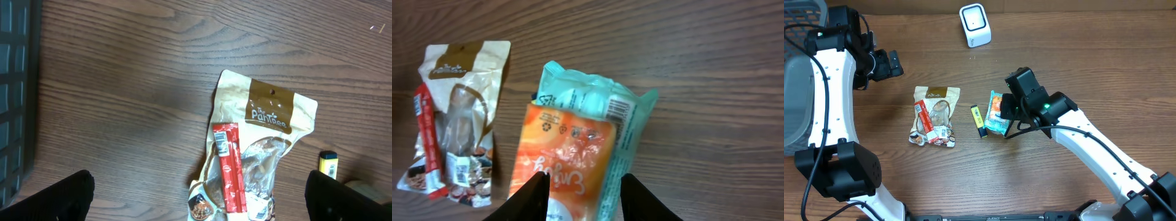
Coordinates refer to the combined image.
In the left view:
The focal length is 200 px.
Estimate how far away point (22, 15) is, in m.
0.190
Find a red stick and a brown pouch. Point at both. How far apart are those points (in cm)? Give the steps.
Red stick: pixel (229, 166), depth ≈ 26.5 cm
Brown pouch: pixel (268, 113), depth ≈ 27.0 cm
Offset in the image plane ≈ 8.8 cm
Depth offset = 27.0 - 26.5 = 0.5 cm
Distance = √(offset in the image plane² + depth offset²) = √(8.8² + 0.5²) = 8.8 cm
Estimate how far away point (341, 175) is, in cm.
33.4
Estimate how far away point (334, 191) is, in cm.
7.4
